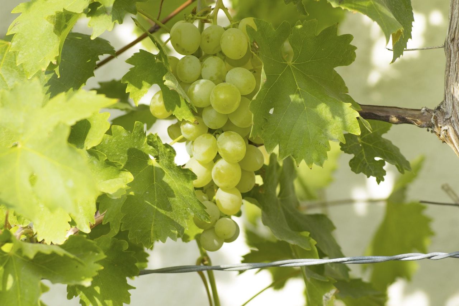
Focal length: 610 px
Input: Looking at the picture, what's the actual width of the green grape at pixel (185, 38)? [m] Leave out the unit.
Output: 0.022
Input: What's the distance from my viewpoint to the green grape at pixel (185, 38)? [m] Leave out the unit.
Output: 0.429
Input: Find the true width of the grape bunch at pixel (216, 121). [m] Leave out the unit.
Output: 0.069
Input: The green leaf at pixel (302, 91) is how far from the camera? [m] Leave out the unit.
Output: 0.417
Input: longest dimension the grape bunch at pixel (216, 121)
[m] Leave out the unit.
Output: 0.154
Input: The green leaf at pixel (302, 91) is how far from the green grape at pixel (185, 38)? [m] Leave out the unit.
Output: 0.090
